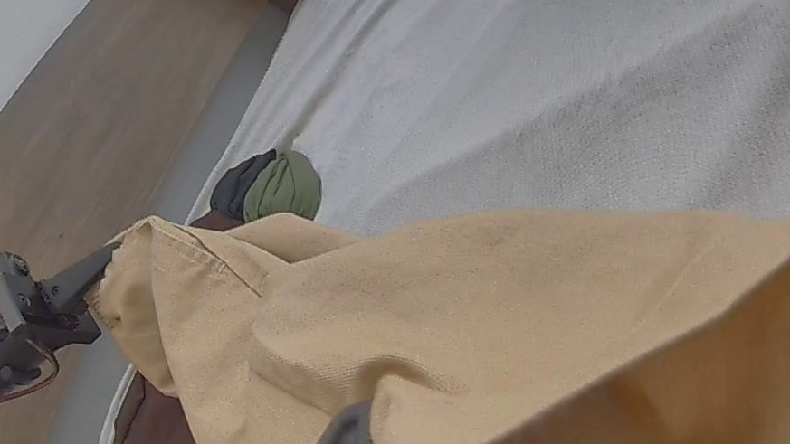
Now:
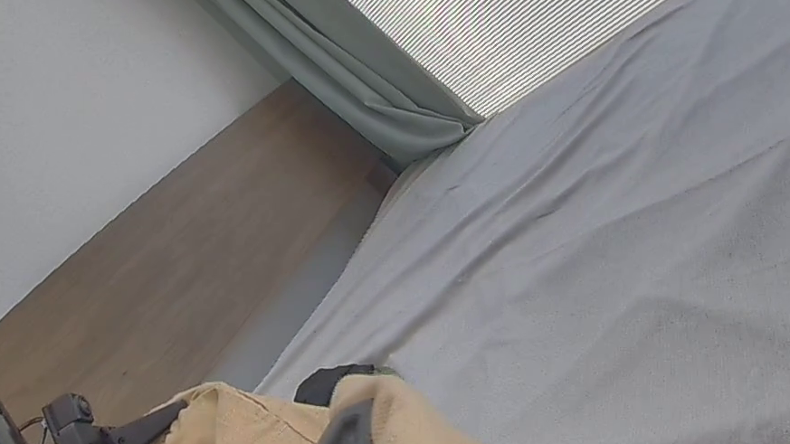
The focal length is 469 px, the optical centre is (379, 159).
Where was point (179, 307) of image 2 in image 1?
[101, 159]
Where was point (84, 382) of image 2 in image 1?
[23, 251]
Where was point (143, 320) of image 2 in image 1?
[68, 180]
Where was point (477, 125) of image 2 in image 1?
out of view
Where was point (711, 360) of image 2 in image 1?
[575, 33]
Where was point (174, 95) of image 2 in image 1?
out of view
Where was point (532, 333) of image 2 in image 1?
[412, 70]
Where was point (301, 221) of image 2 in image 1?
[209, 52]
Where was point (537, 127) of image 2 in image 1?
out of view
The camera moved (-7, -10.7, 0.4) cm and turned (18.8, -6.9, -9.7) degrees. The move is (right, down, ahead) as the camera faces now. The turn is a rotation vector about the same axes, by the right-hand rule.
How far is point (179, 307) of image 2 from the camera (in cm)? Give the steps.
Match in image 1: (101, 159)
Lens distortion: too large to triangulate
Estimated depth ≈ 96.7 cm
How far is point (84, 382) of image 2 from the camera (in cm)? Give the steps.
Match in image 1: (23, 251)
Lens distortion: too large to triangulate
Estimated depth ≈ 77.8 cm
